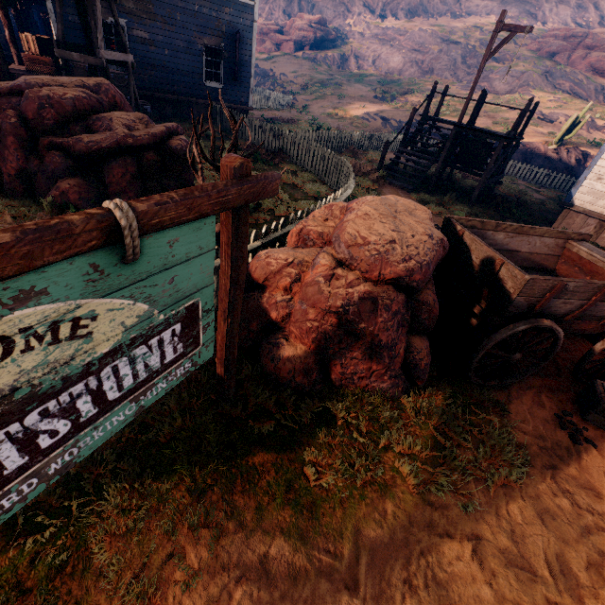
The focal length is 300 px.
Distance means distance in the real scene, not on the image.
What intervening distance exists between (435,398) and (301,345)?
5.95ft

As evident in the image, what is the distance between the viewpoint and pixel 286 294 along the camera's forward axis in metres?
3.50

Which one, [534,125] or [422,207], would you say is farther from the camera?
[534,125]

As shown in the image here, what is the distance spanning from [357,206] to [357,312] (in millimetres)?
1365

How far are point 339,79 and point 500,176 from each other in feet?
112

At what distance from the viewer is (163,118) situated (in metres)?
14.6

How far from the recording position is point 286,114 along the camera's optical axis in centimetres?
2591

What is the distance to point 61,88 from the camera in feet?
17.8

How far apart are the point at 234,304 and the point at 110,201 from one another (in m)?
1.28

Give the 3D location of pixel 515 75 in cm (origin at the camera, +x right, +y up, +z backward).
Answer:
(2389, 2548, -3391)

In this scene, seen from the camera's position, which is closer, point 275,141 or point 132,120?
point 132,120

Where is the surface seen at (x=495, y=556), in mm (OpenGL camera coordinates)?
(1574, -2067, -2463)

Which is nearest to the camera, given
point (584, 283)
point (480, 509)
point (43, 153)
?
point (480, 509)

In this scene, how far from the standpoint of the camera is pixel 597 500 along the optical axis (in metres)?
3.02

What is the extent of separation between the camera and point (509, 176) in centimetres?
1939

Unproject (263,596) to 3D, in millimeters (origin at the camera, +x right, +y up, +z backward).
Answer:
(-263, -1969, -2029)

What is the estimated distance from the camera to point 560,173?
18328 mm

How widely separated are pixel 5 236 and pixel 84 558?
2.29 meters

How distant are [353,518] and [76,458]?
2081 mm

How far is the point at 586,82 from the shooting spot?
106 ft

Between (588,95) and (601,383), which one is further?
(588,95)

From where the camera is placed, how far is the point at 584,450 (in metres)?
3.46

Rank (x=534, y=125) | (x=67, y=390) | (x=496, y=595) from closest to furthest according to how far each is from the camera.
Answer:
(x=67, y=390) < (x=496, y=595) < (x=534, y=125)
